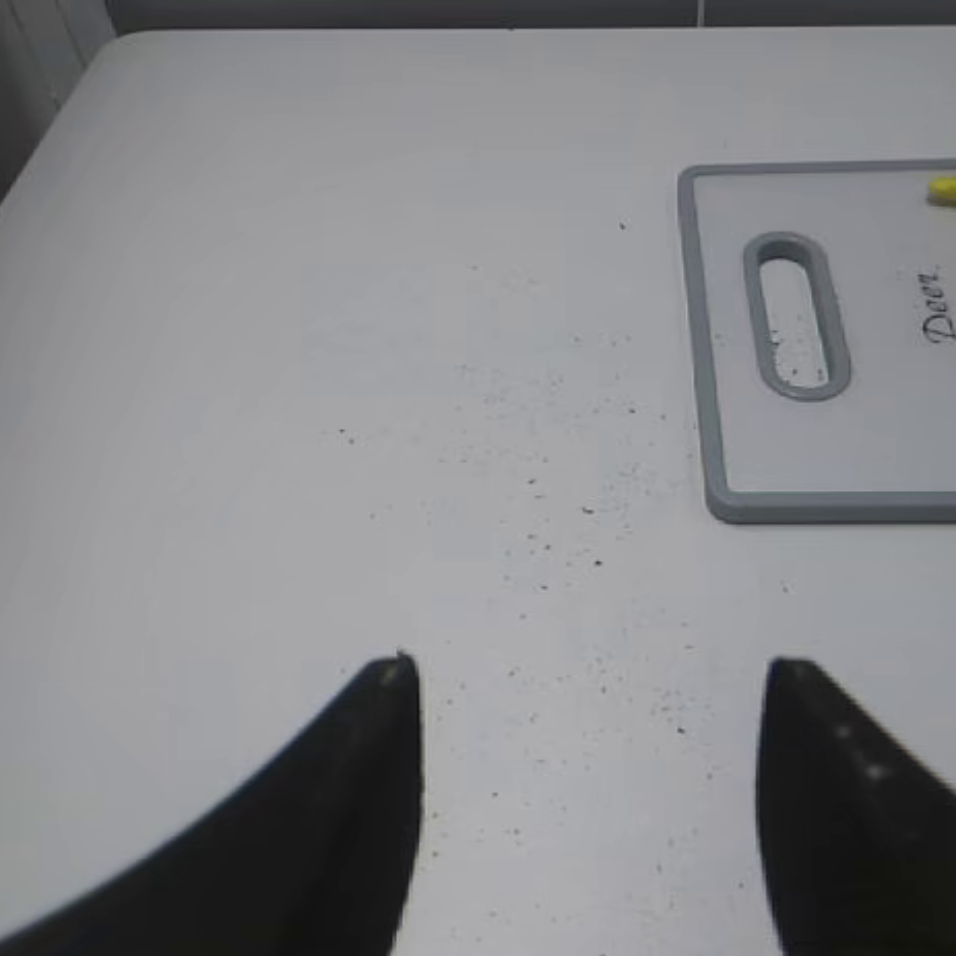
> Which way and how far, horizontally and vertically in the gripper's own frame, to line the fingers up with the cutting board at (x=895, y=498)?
124 millimetres right; 81 millimetres down.
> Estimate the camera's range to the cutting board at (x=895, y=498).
403 millimetres.
